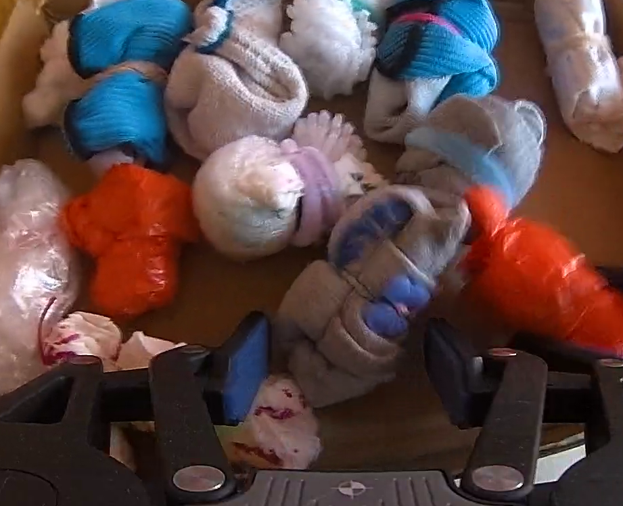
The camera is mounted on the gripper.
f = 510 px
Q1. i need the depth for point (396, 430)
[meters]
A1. Around 0.165 meters

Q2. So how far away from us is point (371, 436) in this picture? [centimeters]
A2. Around 16.4 centimeters

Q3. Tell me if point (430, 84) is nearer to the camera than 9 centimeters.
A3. No

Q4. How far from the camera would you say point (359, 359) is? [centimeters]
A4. Around 14.9 centimeters

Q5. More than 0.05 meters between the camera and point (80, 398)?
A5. Yes

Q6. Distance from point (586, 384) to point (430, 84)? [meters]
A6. Around 0.136 meters

